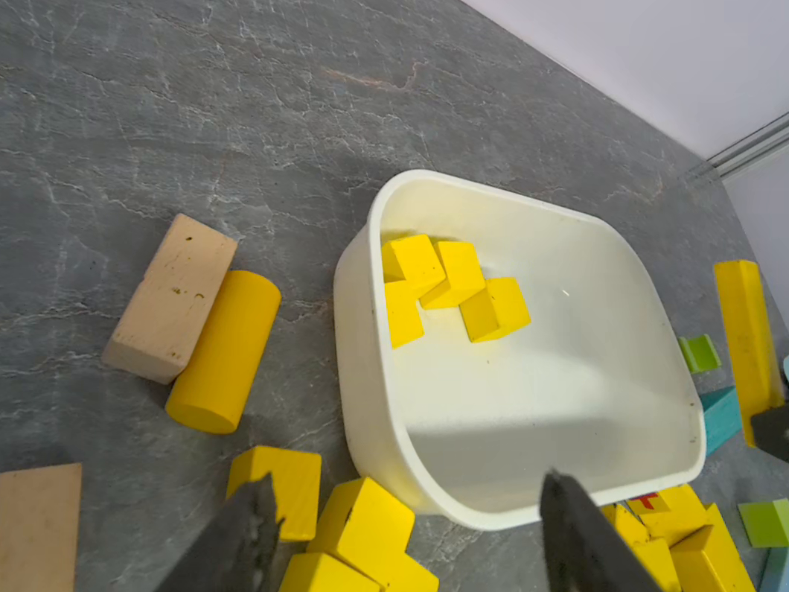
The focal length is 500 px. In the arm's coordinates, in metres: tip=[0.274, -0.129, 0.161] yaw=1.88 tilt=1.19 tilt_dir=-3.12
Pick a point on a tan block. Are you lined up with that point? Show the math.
Tan block: at (172, 298)
Where the gripper would land if it went straight down: (176, 563)
Offset right in the picture ≈ -0.031 m
Offset up in the picture ≈ 0.082 m
Picture right, in the arm's axes = (cos(yaw), sin(yaw)) = (cos(1.88), sin(1.88)) = (-0.304, 0.953)
Picture up, in the arm's axes = (-sin(yaw), cos(yaw)) = (-0.953, -0.304)
Move = offset right × picture right + offset up × picture up = -0.031 × (-0.304, 0.953) + 0.082 × (-0.953, -0.304) = (-0.069, -0.054) m
Goal = tip + move = (0.274, -0.129) + (-0.069, -0.054) = (0.205, -0.183) m
Distance to move = √((-0.069)² + (-0.054)²) = 0.088 m
Lined up (within 0.02 m)? 0.088 ≥ 0.02, so no
